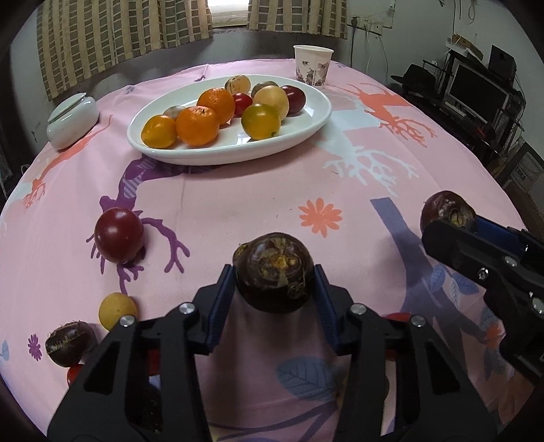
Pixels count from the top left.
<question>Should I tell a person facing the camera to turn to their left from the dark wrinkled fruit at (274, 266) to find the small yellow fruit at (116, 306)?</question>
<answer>no</answer>
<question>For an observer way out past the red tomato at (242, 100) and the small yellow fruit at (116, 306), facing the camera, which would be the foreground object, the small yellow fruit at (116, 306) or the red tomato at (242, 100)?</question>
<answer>the red tomato</answer>
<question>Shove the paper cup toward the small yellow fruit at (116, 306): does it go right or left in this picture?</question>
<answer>left</answer>
